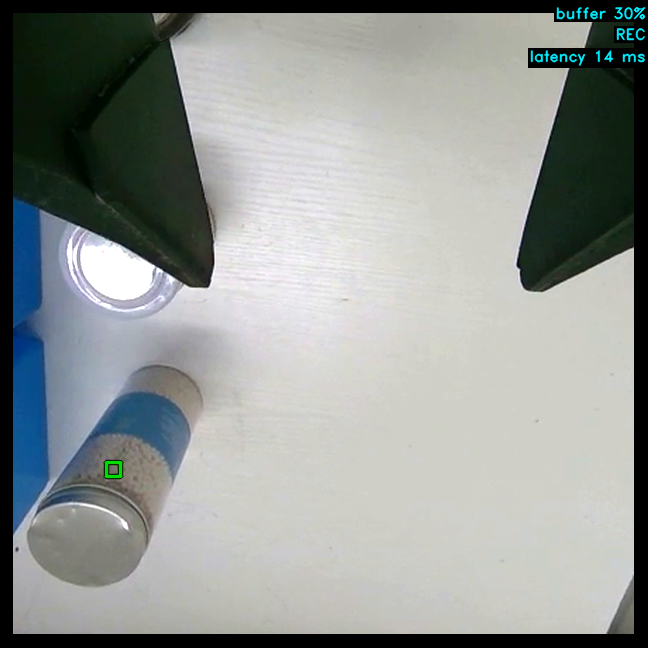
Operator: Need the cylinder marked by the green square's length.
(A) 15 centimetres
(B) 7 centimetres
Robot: A
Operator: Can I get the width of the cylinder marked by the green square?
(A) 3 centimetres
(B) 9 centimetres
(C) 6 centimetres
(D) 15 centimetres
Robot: C
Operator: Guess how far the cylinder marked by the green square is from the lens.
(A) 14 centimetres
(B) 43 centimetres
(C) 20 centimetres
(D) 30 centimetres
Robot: D
